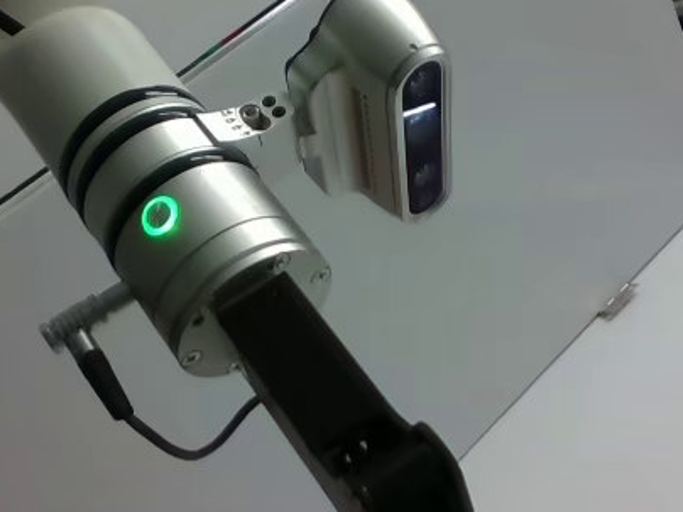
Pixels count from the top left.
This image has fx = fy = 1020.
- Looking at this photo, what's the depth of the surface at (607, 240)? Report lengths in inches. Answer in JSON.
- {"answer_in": 35.6}
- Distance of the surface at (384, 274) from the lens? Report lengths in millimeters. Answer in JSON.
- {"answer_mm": 782}
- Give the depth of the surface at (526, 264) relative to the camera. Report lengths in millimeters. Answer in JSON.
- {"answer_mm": 857}
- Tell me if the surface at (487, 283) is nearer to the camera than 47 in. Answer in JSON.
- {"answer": true}
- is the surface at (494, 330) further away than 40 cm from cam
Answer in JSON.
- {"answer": true}
